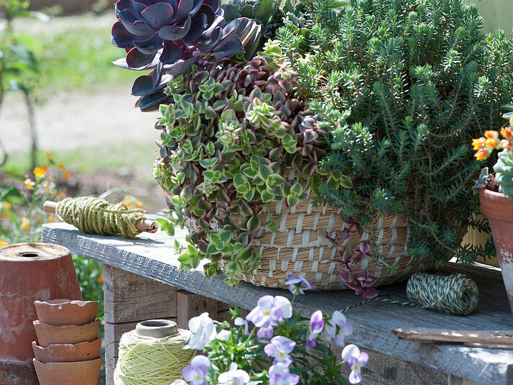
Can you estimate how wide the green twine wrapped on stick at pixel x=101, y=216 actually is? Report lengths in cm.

About 4.4 cm, judging by the image.

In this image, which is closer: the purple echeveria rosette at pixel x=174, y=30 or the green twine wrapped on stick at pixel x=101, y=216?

Closer: the purple echeveria rosette

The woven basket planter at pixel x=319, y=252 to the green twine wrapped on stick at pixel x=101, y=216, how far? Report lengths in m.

My estimate is 0.412 m.

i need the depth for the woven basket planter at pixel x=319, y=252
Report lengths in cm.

Depth: 133.7 cm.

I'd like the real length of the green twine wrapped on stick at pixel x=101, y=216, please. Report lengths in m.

It comes to about 0.148 m.

